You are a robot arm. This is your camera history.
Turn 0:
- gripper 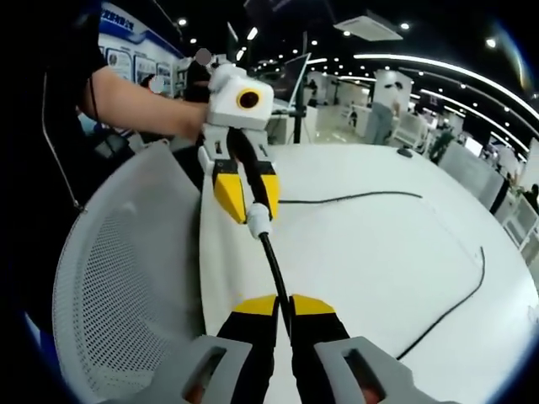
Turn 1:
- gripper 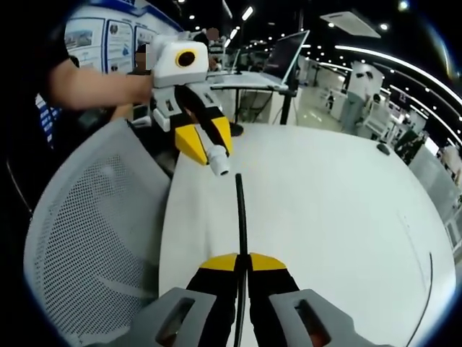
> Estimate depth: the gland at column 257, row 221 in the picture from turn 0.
5.7 in
